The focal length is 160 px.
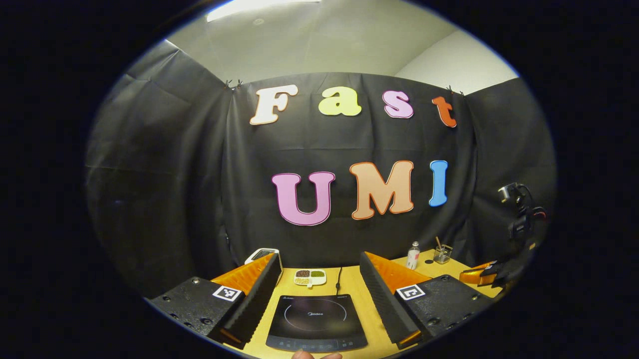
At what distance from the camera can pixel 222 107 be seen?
2.510 ft

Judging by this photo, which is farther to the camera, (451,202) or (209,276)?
(451,202)

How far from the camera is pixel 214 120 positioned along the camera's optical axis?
71.9 centimetres

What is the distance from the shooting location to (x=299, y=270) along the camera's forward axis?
0.70 metres

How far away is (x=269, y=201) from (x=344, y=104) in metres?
0.70

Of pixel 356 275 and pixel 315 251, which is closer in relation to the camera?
pixel 356 275

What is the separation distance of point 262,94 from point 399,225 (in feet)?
3.85

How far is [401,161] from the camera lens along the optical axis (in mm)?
709

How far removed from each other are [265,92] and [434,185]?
1162 millimetres

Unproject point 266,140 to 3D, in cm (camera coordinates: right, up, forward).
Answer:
(-27.7, 25.0, 78.4)

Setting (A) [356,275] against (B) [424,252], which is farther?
(B) [424,252]

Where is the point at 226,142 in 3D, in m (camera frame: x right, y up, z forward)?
(-0.549, 0.265, 0.809)

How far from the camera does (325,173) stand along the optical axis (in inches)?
29.25

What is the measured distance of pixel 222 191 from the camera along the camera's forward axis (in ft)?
2.61

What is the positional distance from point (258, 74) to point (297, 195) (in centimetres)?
241.1

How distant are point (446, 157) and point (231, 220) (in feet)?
4.27

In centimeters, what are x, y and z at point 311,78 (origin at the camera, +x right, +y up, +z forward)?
(-4.9, 72.4, 78.8)

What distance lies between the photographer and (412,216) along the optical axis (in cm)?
72.7

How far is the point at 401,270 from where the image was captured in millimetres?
96

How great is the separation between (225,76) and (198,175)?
7.626 feet

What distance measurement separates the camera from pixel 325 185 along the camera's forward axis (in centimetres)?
74.7
